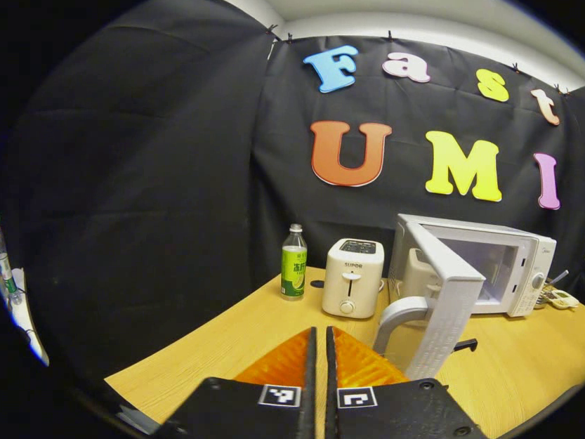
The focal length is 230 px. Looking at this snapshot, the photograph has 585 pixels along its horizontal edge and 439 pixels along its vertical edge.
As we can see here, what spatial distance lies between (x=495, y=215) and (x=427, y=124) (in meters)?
0.487

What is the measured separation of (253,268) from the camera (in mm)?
903

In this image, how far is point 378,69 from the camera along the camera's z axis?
2.383 feet

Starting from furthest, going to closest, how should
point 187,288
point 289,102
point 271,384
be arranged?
point 289,102, point 187,288, point 271,384

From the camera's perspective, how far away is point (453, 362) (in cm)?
22.6

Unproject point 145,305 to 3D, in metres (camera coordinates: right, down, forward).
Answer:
(-0.494, 0.297, 0.567)

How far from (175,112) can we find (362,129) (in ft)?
2.195

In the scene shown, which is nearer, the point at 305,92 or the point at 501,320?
the point at 501,320

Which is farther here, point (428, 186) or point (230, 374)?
point (428, 186)

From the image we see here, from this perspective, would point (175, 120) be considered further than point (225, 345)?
Yes

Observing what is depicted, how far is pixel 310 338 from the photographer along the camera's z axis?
0.115 m

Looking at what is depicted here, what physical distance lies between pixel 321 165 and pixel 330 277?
51.8 centimetres

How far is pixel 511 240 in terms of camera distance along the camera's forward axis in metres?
0.302

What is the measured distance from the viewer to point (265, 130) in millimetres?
823

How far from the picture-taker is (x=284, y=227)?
0.875 metres

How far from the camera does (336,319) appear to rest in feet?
1.401

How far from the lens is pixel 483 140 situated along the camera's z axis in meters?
0.603

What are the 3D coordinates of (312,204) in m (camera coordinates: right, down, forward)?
(0.074, -0.062, 0.824)

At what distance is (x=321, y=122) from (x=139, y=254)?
0.827 m

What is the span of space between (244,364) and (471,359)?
0.380 m

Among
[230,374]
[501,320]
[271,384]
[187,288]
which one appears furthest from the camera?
[187,288]

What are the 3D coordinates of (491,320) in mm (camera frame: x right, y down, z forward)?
(453, 268, 315)

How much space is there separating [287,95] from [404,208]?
0.703 m
